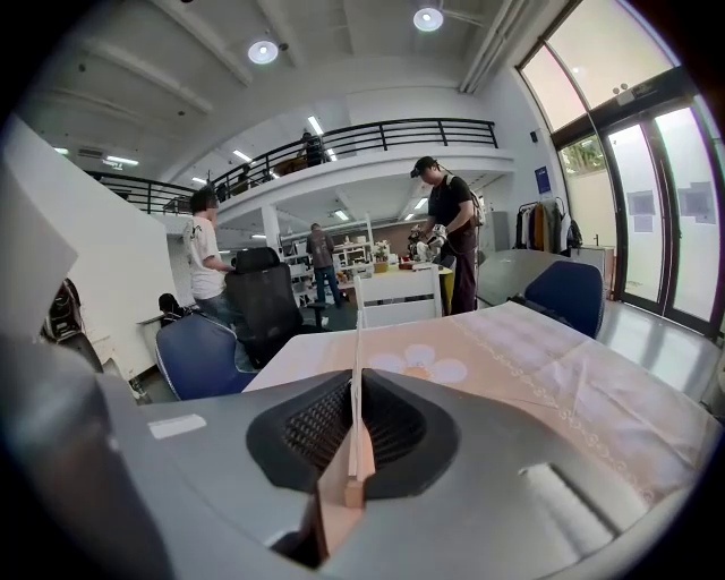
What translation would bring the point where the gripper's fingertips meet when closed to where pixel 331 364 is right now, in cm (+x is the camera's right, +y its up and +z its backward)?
(-5.9, -11.4, -24.0)

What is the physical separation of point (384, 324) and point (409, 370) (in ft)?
1.51

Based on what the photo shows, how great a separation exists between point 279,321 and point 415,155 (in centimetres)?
340.6

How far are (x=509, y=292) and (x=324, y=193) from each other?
161.00 inches

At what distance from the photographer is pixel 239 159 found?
4.76m

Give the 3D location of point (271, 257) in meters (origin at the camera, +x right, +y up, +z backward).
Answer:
(-0.736, 0.237, -1.284)

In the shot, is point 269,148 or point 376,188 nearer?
point 376,188

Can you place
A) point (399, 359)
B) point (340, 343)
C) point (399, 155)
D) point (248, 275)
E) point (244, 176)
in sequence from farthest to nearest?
point (244, 176), point (399, 155), point (248, 275), point (340, 343), point (399, 359)

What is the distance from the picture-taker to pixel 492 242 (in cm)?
338.3

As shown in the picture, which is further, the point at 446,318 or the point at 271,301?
the point at 271,301

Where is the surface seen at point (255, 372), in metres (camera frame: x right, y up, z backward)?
(-0.671, -0.538, -0.911)

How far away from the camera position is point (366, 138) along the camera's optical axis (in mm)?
2895

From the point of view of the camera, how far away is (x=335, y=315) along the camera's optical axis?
2966 mm

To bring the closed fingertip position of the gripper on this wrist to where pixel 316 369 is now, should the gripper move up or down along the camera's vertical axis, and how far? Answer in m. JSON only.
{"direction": "down", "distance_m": 0.121}

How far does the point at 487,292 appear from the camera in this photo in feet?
7.74

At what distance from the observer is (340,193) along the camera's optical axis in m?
3.54

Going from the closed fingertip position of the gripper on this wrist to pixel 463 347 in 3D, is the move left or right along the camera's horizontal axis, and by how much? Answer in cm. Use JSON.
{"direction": "right", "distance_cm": 22.2}

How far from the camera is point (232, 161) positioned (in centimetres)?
474.3

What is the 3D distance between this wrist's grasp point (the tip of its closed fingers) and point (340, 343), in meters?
0.34

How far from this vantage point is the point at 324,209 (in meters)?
4.79

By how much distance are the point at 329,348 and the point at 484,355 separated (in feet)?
1.14

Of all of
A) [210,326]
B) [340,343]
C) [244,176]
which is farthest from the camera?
[244,176]

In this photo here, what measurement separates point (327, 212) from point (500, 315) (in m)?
5.57

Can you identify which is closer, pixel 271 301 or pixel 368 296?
pixel 368 296

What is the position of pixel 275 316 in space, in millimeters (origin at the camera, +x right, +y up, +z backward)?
(-661, -229, -1222)

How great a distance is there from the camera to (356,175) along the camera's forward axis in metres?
2.86

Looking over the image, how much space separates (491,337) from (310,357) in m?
0.42
